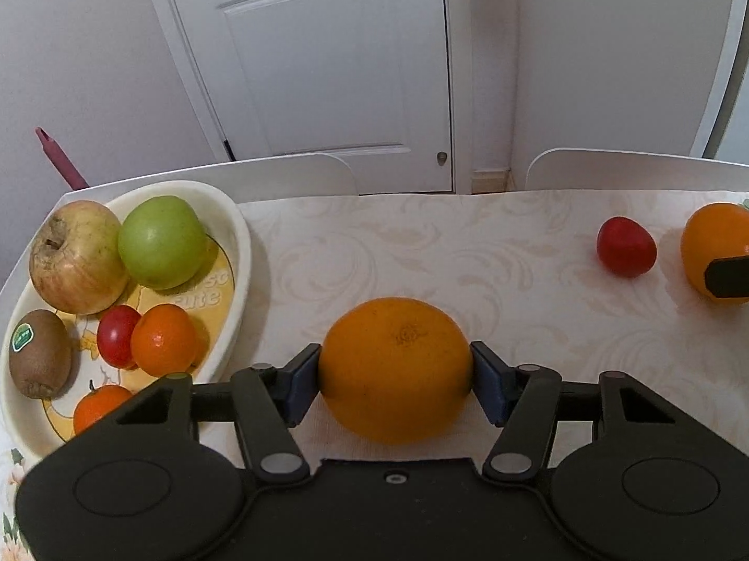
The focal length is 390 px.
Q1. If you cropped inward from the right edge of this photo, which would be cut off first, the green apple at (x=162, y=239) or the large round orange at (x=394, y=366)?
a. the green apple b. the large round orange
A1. b.

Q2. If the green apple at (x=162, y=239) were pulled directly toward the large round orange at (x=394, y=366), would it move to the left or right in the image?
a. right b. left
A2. a.

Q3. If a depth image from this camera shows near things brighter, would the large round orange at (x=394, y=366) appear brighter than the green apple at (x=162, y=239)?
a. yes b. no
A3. a.

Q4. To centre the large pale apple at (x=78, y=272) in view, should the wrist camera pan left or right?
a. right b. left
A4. b.

